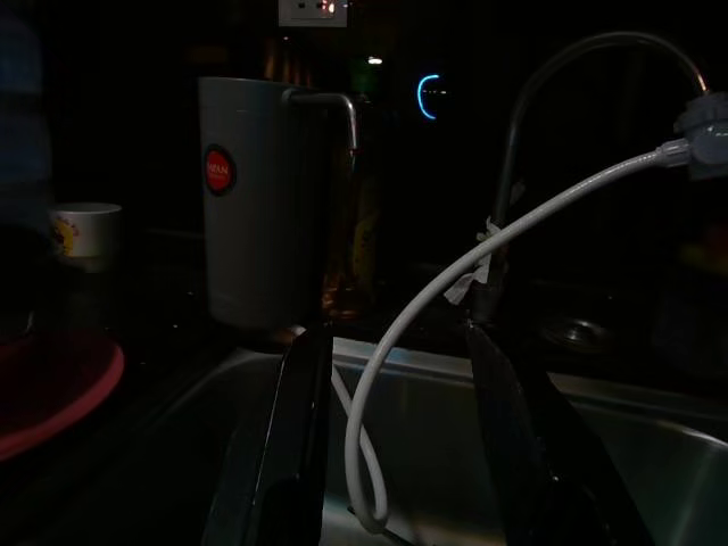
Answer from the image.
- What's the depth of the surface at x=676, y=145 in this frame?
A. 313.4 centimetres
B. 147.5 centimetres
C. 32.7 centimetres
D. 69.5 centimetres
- C
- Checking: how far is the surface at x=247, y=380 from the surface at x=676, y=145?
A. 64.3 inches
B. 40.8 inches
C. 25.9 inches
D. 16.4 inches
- D
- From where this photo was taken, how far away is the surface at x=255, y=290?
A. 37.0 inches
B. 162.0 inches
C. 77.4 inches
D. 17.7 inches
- D
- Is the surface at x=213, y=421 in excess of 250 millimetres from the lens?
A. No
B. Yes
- B
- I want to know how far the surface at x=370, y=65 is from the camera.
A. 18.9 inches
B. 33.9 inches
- A
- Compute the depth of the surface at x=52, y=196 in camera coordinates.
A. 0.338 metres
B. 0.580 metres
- B
